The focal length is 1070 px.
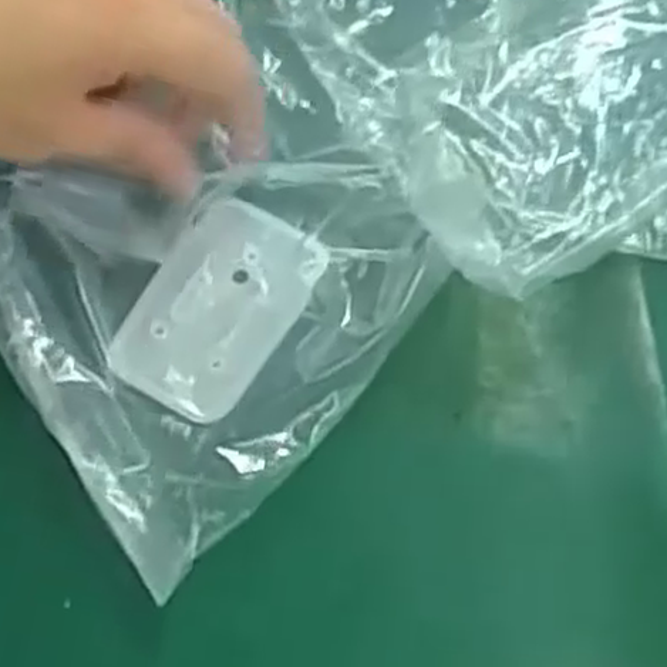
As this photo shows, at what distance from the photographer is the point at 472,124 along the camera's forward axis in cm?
35.4

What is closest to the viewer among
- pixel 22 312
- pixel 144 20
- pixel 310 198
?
pixel 144 20

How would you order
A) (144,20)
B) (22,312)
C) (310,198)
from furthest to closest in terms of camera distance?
1. (310,198)
2. (22,312)
3. (144,20)

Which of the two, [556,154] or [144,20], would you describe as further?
[556,154]

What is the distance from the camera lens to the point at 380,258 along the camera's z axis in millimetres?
305

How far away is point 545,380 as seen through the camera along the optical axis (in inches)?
12.61

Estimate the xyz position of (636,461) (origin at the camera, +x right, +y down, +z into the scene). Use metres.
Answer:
(0.088, 0.037, 0.321)

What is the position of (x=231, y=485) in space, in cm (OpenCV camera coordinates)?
(-2.7, 4.0, 28.8)

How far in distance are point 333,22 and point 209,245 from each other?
96mm

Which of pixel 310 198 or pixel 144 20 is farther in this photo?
pixel 310 198

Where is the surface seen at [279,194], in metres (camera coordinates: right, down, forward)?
(-0.017, -0.045, 0.340)

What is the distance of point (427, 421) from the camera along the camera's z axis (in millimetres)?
325

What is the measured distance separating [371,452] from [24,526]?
5.16 inches

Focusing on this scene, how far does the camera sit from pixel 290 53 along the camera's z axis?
36.0 centimetres

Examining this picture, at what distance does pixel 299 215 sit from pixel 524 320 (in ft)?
0.253

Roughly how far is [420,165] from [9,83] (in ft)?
0.461

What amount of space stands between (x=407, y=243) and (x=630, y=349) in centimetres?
7.4

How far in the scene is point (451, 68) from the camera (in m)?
0.357

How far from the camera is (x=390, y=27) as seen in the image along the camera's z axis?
0.365 m

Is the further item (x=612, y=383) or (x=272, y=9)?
(x=272, y=9)

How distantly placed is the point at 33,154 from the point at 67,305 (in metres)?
0.046

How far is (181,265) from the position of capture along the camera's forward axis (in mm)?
325

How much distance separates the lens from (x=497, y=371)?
0.324 meters
